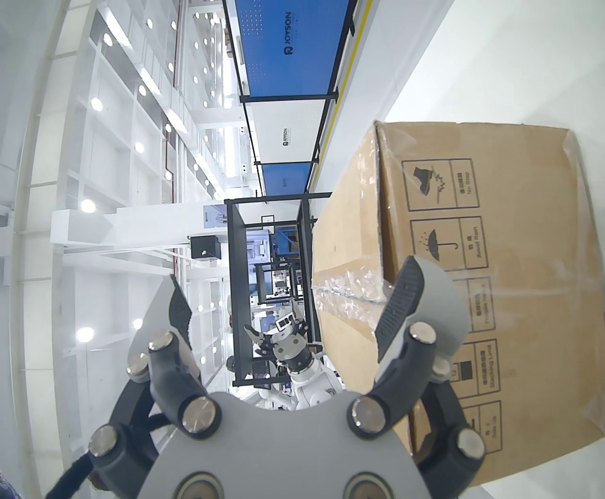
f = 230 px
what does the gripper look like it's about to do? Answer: handle a cardboard box
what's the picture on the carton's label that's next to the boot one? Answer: an umbrella
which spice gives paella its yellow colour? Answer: saffron
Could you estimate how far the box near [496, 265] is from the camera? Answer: The box near [496, 265] sits about 14.0 centimeters away.
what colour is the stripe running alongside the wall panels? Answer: yellow
